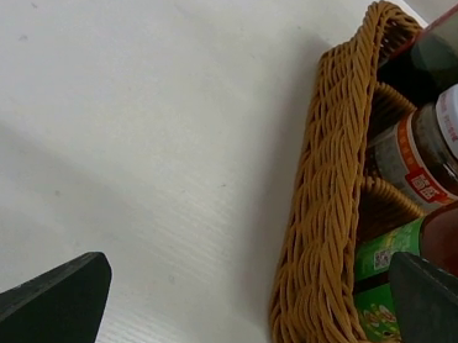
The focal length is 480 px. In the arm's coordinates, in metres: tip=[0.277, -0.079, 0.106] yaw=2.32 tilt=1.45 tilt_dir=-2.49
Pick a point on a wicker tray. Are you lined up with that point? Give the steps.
Wicker tray: at (341, 209)
Going straight down, the gripper lands at: (125, 334)
Error right in the picture ≈ 0.079 m
Error up in the picture ≈ 0.063 m
Picture right, in the arm's axes = (cos(yaw), sin(yaw)) = (cos(2.32), sin(2.32)) = (-0.681, 0.732)
Picture up, in the arm's axes = (-sin(yaw), cos(yaw)) = (-0.732, -0.681)
Move = error right × picture right + error up × picture up = 0.079 × (-0.681, 0.732) + 0.063 × (-0.732, -0.681) = (-0.100, 0.015) m
Goal = tip + move = (0.277, -0.079) + (-0.100, 0.015) = (0.177, -0.064) m
Length of the move = √((-0.100)² + 0.015²) = 0.101 m
Lined up (within 0.02 m)? 0.101 ≥ 0.02, so no
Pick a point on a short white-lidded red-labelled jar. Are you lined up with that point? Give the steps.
Short white-lidded red-labelled jar: at (448, 151)
Going straight down, the gripper lands at: (125, 334)
Error right in the picture ≈ 0.131 m
Error up in the picture ≈ 0.101 m
Picture right, in the arm's axes = (cos(yaw), sin(yaw)) = (cos(2.32), sin(2.32)) = (-0.681, 0.732)
Picture up, in the arm's axes = (-sin(yaw), cos(yaw)) = (-0.732, -0.681)
Move = error right × picture right + error up × picture up = 0.131 × (-0.681, 0.732) + 0.101 × (-0.732, -0.681) = (-0.163, 0.027) m
Goal = tip + move = (0.277, -0.079) + (-0.163, 0.027) = (0.114, -0.052) m
Length of the move = √((-0.163)² + 0.027²) = 0.165 m
Lined up (within 0.02 m)? 0.165 ≥ 0.02, so no
